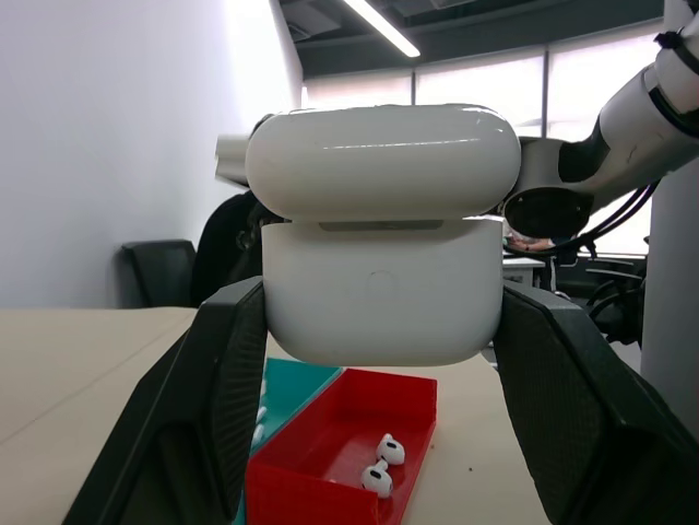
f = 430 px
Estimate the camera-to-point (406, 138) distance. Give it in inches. 2.9
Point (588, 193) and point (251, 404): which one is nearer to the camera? point (251, 404)
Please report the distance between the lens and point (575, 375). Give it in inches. 2.5
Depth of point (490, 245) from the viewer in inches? 3.4
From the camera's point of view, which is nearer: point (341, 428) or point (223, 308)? point (223, 308)
